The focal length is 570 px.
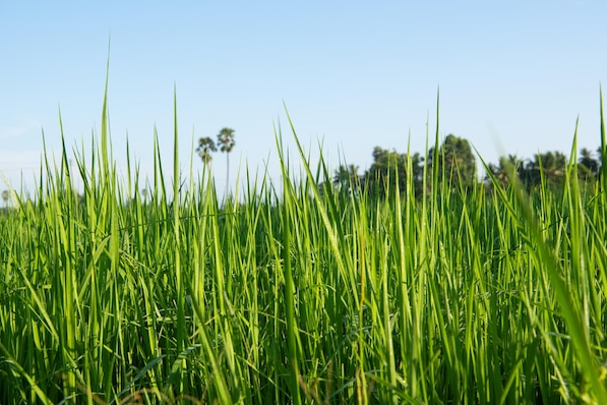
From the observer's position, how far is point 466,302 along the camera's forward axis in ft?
4.64

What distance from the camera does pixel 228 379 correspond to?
1.37 metres

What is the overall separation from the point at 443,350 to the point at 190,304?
2.60 feet

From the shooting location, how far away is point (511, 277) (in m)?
1.97

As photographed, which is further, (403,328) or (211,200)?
(211,200)

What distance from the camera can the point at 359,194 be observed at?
183 cm

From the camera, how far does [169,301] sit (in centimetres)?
202

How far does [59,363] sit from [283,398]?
656 mm

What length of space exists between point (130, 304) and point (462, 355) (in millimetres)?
1134

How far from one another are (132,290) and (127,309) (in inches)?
5.1

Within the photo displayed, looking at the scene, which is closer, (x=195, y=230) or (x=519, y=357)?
(x=519, y=357)

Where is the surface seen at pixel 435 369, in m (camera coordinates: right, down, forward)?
(0.32, 0.40, 1.36)

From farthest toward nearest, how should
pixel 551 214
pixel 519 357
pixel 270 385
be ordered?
pixel 551 214 > pixel 270 385 > pixel 519 357

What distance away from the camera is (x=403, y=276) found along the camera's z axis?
1171 mm

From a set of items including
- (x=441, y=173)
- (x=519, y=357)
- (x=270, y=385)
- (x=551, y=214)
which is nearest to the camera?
(x=519, y=357)

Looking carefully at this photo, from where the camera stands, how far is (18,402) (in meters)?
1.73

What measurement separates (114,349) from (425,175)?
996 mm

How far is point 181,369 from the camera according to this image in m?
1.48

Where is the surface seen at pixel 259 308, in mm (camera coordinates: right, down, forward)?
(-149, 363, 1953)

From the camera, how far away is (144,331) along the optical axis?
1713 mm

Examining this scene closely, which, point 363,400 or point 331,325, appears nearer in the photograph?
point 363,400

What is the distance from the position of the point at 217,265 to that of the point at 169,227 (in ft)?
2.13

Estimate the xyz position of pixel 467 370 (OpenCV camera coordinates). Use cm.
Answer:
(36, 37, 126)
